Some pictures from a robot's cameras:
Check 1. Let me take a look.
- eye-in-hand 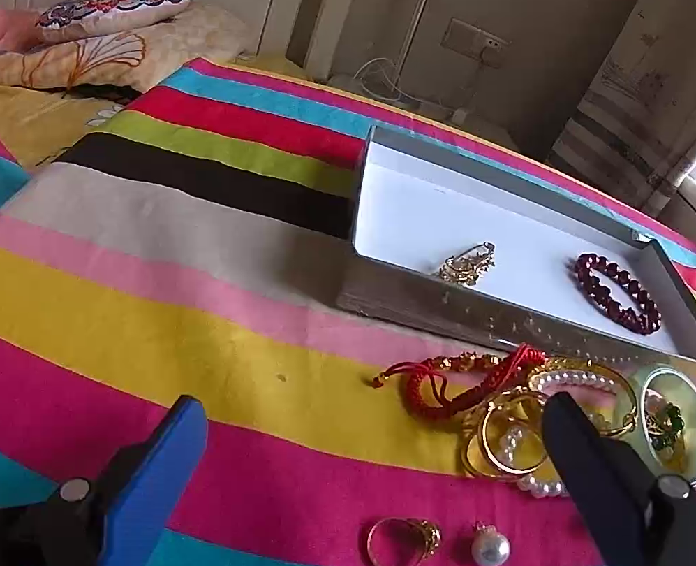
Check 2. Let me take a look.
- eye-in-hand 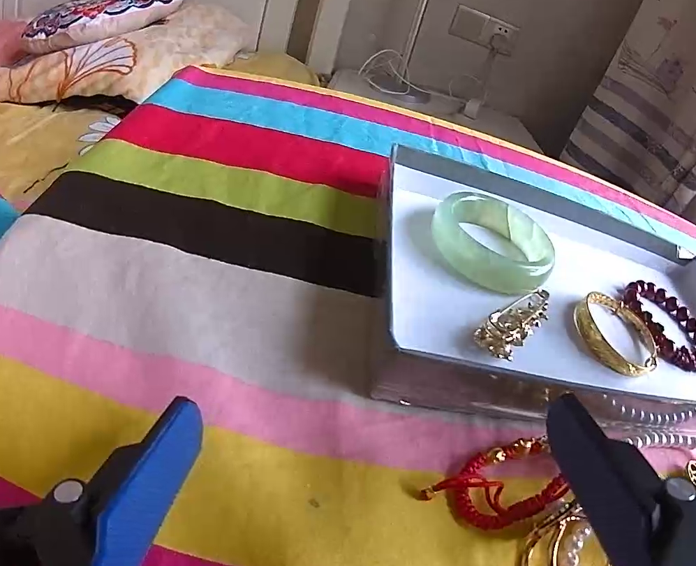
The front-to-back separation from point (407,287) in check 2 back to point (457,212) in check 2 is 44 mm.
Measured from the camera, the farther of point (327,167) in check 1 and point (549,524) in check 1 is point (327,167) in check 1.
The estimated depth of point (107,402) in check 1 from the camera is 135 mm.
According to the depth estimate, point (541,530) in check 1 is 138 mm from the camera.
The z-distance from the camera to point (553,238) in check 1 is 323 mm.
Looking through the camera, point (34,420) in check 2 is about 119 mm away.
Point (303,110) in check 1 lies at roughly 379 mm from the camera.
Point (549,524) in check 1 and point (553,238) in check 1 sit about 243 mm from each other.
